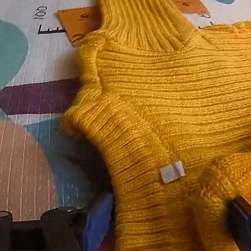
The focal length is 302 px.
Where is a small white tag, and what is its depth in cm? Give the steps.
Location: (172, 172)
Opposite edges: (160, 177), (184, 168)
Apparent span = √((184 − 160)² + (177 − 168)²) = 26 px
True span ≈ 1.4 cm
Distance from the camera = focal length × true span ÷ apparent span = 302 × 1.4 ÷ 26 = 16.3 cm
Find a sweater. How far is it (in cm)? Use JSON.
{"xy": [192, 93], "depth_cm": 23.4}
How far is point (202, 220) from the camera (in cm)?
13.3
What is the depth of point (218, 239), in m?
0.123
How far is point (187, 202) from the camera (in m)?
0.151
